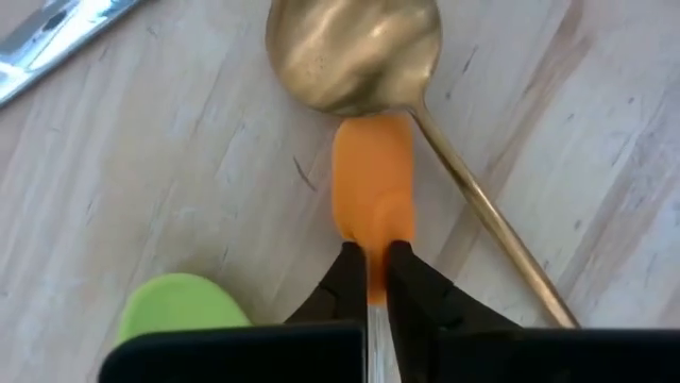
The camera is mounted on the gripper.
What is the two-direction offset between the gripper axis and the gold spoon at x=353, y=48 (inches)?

Move 0.3 in left and 2.4 in up.

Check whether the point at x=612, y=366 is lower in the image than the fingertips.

Yes.

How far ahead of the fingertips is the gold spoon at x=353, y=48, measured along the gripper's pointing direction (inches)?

Looks like 0.4 in.

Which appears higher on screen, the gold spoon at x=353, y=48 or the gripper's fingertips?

In the image, the gold spoon at x=353, y=48 appears higher than the gripper's fingertips.

